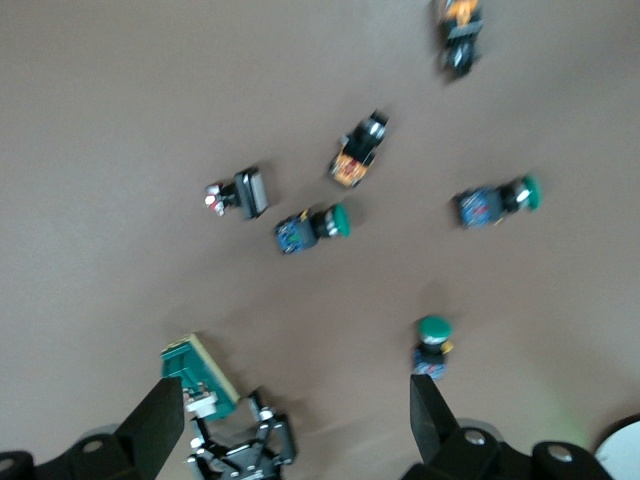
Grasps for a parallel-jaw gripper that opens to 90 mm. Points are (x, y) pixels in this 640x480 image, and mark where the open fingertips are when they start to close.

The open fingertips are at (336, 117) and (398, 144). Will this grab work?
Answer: Yes

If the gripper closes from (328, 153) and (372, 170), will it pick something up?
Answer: Yes

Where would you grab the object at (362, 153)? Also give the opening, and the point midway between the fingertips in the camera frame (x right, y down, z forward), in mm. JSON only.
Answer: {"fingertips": [[333, 134], [381, 160]], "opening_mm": 58, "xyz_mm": [37, -99, 406]}

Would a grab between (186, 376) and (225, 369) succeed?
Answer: Yes

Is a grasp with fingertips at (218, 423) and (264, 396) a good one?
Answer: No

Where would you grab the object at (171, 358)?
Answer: [[179, 389], [226, 363]]

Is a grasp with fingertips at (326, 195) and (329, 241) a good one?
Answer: Yes

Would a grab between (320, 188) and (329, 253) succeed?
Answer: Yes

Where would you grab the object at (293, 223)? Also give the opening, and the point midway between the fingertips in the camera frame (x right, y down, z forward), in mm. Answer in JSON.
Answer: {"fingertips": [[304, 200], [321, 246]], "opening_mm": 57, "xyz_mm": [-10, -20, 439]}

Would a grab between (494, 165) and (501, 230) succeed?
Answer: Yes

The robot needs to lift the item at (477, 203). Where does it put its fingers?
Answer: [[460, 185], [528, 212]]

